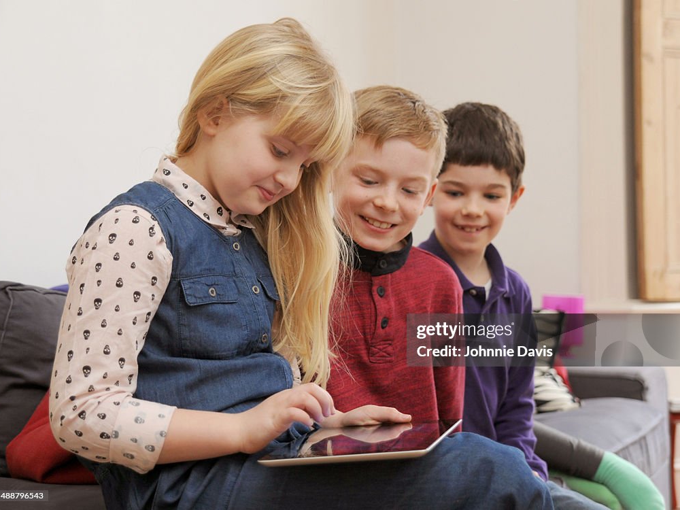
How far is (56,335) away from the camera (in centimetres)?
143

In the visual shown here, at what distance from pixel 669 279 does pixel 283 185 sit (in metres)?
3.15

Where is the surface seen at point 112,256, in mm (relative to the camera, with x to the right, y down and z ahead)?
(-261, 2, 899)

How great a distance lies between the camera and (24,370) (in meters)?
1.38

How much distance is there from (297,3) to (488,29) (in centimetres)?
136

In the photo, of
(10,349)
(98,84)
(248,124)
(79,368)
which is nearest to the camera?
(79,368)

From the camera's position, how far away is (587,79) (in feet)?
12.4

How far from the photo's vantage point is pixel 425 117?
1.41 m

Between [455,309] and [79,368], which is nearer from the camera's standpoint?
[79,368]

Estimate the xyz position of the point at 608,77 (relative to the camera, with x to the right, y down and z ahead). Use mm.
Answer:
(1297, -854, 3789)

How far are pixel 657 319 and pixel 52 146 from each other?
296 centimetres

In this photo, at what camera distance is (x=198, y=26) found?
2316 mm

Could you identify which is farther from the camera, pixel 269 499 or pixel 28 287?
pixel 28 287

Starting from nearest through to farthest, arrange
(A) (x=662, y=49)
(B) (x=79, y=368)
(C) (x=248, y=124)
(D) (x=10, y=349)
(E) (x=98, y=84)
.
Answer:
(B) (x=79, y=368), (C) (x=248, y=124), (D) (x=10, y=349), (E) (x=98, y=84), (A) (x=662, y=49)

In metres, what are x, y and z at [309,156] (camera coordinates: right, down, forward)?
(-0.04, -0.13, 1.07)

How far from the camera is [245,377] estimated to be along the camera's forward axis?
1017 millimetres

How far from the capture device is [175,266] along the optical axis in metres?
0.97

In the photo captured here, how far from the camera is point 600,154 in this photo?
3.77m

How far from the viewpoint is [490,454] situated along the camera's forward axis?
2.82 ft

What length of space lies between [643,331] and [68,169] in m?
2.86

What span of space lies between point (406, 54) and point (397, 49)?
0.05 meters

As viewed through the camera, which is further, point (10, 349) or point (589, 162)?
point (589, 162)

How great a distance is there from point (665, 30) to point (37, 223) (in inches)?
124
